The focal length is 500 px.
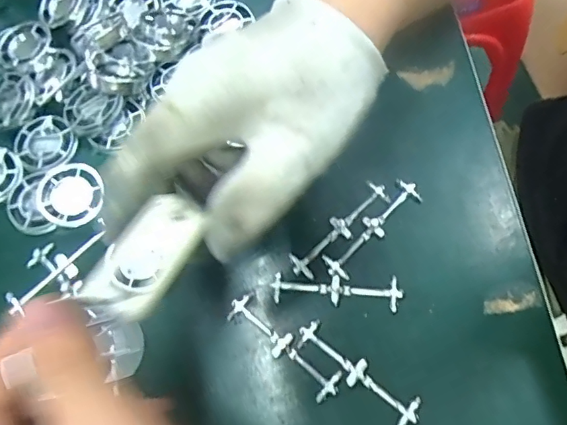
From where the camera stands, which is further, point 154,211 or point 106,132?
point 106,132

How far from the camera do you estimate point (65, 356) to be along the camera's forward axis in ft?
0.526

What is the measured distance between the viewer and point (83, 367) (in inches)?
6.26

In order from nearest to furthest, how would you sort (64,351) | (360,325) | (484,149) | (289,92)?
(64,351)
(289,92)
(360,325)
(484,149)

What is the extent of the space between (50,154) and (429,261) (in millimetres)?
241

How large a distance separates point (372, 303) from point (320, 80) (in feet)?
0.422

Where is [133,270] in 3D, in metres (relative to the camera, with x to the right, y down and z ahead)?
(-0.060, 0.023, 0.199)

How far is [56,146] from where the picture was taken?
31.8 cm

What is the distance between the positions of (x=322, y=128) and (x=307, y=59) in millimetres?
29

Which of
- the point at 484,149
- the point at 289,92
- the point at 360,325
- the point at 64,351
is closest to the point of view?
the point at 64,351

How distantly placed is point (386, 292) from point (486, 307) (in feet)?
0.177

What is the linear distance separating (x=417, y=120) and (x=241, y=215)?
0.167 meters

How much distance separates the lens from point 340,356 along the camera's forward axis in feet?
0.870

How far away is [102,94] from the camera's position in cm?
31.6

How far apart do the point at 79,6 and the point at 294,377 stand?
284 millimetres

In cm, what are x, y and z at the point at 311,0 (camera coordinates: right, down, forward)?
(1.3, -9.6, 22.6)

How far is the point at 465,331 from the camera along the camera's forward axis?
268mm

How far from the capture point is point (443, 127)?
0.312 metres

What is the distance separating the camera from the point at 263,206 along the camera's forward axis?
19.9cm

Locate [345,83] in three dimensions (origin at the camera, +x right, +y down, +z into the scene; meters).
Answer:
(0.026, -0.055, 0.212)

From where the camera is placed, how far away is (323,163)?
209mm

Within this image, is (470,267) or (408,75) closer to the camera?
(470,267)

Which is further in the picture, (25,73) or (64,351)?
(25,73)
